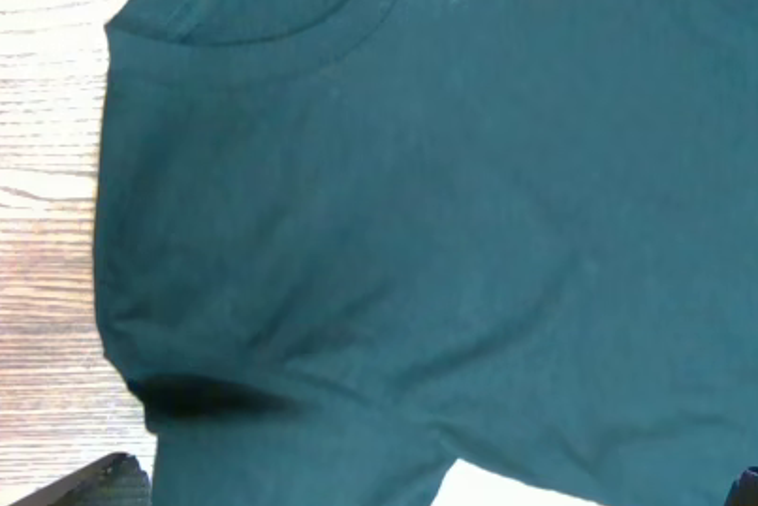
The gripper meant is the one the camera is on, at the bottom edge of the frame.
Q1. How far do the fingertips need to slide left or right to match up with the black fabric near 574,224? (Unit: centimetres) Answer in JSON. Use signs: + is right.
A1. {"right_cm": 7.7}

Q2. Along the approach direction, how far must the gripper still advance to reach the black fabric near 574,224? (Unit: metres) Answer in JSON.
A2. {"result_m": 0.261}

